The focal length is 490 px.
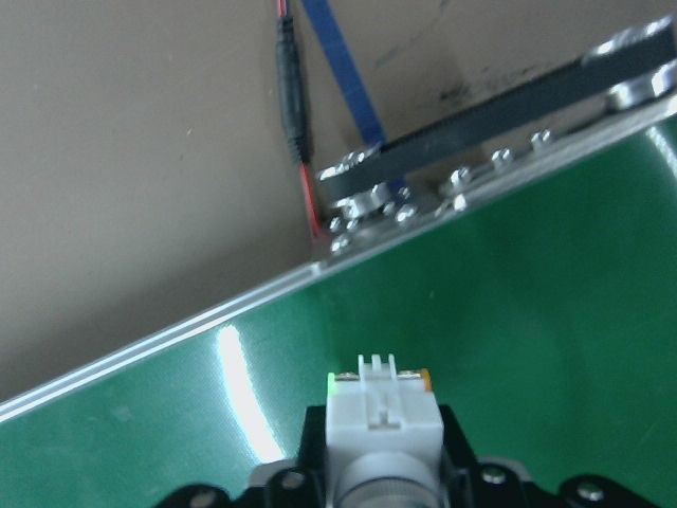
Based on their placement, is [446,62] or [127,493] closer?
[127,493]

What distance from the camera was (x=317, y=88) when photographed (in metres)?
0.214

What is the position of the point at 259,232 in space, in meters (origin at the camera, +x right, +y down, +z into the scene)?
(-0.039, -0.010, 0.230)

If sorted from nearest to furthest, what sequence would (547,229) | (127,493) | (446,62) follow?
(547,229) < (127,493) < (446,62)

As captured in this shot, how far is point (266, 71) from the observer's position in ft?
0.694

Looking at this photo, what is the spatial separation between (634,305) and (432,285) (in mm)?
72

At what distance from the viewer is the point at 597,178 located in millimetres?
158

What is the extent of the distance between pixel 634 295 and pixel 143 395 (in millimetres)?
179

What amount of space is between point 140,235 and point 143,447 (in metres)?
0.095

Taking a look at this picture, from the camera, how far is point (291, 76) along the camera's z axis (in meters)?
0.208

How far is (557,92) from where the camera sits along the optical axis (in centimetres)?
15.7

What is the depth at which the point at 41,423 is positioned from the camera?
18.4 cm

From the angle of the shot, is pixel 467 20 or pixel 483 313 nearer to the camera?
pixel 483 313

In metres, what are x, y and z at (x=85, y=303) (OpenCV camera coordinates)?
(-0.126, 0.024, 0.238)

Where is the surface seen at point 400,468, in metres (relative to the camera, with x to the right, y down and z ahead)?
(0.015, 0.055, 0.125)

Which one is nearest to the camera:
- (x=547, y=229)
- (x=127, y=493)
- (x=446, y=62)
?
(x=547, y=229)

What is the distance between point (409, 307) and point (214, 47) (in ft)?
0.451

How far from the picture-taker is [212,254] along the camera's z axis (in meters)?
0.233

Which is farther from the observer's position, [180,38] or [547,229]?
[180,38]

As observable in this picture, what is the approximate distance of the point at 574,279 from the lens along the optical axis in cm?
16.9

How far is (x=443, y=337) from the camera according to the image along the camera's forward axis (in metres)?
0.175

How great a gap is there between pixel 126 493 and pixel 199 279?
0.309 feet

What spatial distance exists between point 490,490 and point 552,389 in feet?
0.278
